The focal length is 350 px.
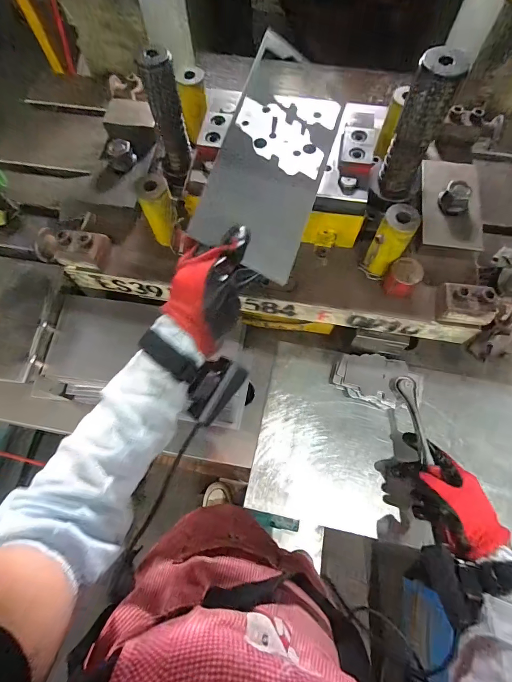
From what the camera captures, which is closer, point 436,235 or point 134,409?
point 134,409

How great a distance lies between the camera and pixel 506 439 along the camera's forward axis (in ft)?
1.74

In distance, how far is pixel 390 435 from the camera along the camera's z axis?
530 millimetres

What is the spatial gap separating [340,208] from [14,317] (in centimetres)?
44.7

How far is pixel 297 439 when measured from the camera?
0.54 meters

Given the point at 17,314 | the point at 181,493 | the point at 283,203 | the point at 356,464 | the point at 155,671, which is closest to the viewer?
the point at 155,671

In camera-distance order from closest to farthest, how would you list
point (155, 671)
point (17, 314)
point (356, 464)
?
point (155, 671), point (17, 314), point (356, 464)

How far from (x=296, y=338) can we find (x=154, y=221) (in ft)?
0.92

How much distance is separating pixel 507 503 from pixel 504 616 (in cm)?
20.2

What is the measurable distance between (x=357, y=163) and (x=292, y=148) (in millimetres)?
87

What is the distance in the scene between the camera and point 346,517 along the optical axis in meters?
0.50

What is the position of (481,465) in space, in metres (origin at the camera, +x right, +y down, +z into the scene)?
(0.327, 0.181, 0.512)

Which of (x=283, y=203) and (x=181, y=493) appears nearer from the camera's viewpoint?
(x=283, y=203)

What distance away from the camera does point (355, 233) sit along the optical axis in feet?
1.52

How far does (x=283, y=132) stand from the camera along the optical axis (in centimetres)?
47.1

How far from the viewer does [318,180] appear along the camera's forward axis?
40.8cm

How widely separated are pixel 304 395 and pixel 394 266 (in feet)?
0.77

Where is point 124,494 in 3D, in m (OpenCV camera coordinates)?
(-0.120, 0.139, 0.320)

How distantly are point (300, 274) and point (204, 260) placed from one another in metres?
0.19

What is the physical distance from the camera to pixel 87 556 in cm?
27.4

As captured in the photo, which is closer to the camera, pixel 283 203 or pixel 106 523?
pixel 106 523

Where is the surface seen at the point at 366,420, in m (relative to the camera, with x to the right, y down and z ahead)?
(0.169, 0.122, 0.539)

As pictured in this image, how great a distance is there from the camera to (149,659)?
7.94 inches
